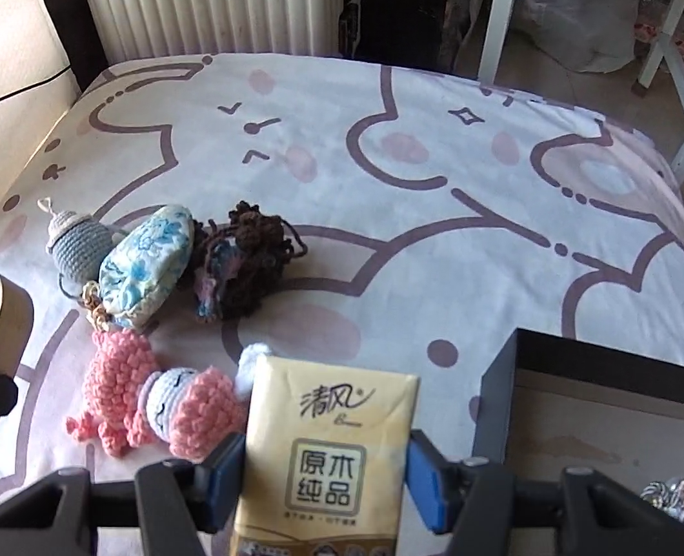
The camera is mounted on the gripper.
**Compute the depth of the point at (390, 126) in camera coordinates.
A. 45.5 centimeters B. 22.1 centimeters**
A.

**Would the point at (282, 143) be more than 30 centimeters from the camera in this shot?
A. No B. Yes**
B.

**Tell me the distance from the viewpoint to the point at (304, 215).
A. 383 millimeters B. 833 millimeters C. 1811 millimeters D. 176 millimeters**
A.

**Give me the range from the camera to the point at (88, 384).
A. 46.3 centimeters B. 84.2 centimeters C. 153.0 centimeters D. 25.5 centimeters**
D.

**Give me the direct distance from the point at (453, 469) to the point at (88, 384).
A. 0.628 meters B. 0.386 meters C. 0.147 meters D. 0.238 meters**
D.

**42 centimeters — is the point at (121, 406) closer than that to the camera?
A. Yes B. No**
A.

